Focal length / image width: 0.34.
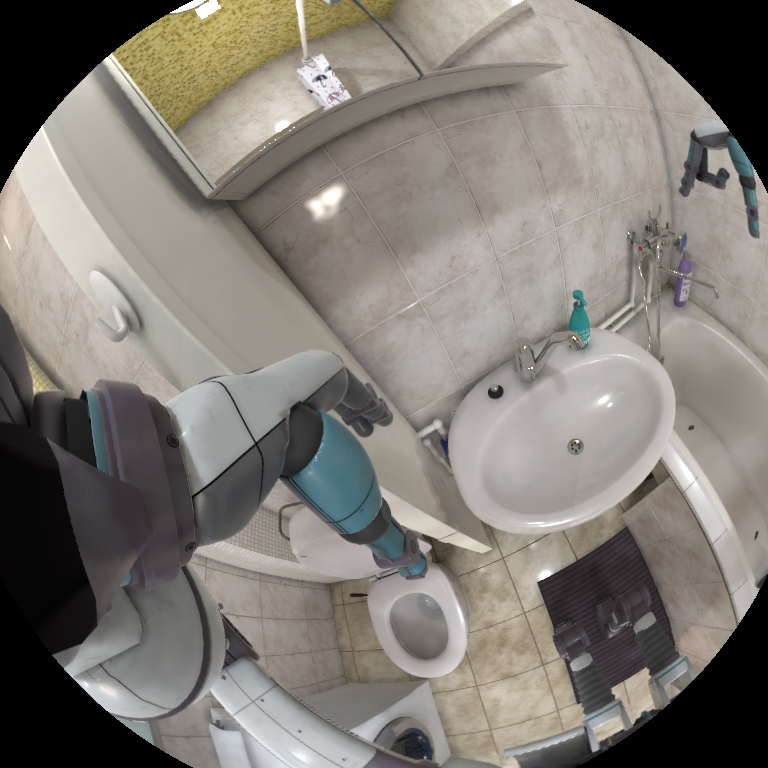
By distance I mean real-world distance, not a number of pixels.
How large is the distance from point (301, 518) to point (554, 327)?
3.315 ft

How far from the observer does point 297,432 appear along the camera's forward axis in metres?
0.09

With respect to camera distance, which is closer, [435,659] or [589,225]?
[589,225]

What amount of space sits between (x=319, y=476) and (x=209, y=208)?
1.306ft

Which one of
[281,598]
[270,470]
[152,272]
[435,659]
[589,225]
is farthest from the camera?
[281,598]

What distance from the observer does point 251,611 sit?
28.58 inches

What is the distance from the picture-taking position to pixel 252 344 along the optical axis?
0.23 metres

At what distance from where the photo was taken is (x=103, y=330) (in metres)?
0.10

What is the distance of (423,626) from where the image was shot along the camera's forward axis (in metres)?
0.73

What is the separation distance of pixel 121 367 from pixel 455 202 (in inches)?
34.95

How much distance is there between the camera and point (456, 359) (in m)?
0.64

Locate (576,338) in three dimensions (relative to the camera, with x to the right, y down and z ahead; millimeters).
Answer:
(354, -84, 379)

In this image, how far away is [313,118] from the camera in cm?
17.3

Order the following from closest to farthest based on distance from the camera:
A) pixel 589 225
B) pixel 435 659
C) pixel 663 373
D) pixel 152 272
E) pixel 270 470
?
pixel 270 470, pixel 152 272, pixel 663 373, pixel 589 225, pixel 435 659

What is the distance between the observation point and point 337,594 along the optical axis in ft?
3.88

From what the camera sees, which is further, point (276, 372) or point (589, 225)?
point (589, 225)

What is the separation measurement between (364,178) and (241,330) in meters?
0.34

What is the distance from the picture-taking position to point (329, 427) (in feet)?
0.32

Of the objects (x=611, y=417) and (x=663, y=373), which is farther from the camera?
(x=611, y=417)

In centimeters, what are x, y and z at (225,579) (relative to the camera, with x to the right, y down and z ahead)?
(-68.8, 84.9, 74.3)

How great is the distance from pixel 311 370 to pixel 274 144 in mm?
295

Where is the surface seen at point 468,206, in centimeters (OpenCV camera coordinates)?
(16.6, -34.8, 40.5)

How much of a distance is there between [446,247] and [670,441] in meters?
0.82
